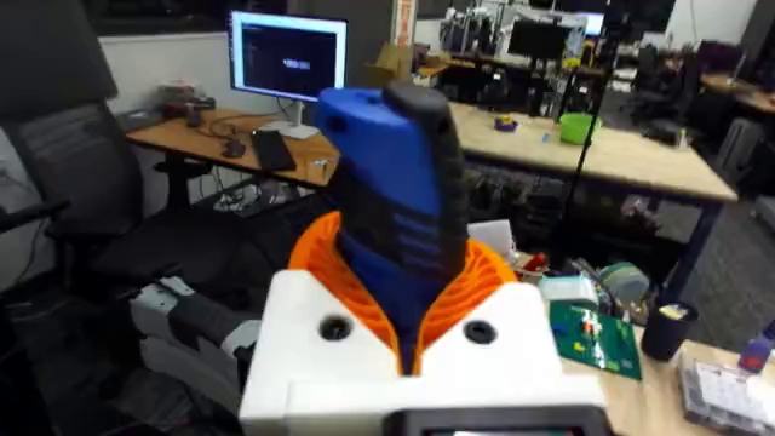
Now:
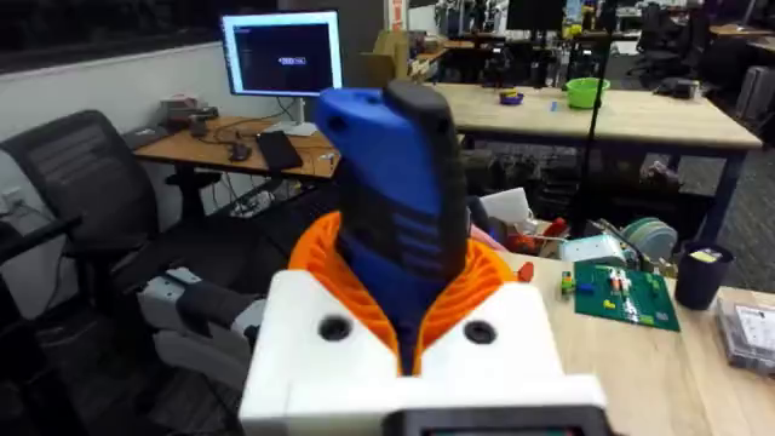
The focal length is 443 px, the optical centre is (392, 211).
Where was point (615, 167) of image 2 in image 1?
[598, 202]
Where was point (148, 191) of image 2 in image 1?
[135, 176]
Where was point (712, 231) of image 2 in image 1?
[683, 277]
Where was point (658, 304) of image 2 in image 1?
[624, 351]
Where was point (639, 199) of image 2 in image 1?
[618, 237]
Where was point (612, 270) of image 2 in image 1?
[585, 313]
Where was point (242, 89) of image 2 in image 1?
[243, 84]
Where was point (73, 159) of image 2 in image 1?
[64, 137]
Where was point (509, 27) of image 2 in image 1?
[510, 51]
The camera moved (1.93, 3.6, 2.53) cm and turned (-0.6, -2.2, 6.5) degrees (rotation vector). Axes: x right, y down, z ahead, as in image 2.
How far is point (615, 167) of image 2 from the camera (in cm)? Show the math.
Match in image 1: (598, 202)
Lens distortion: small
With the camera's turn undone = (598, 202) rotated by (0.6, 2.2, -6.5) degrees = (616, 172)
Shift in y = 172 - 167 = 5 px, too small to triangulate
Estimated depth ≈ 259.6 cm
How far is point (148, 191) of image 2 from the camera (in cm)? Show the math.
Match in image 1: (135, 176)
Lens distortion: small
With the camera's turn undone = (135, 176) rotated by (0.6, 2.2, -6.5) degrees = (155, 200)
Shift in y = 200 - 191 = 9 px, too small to triangulate
Estimated depth ≈ 190.7 cm
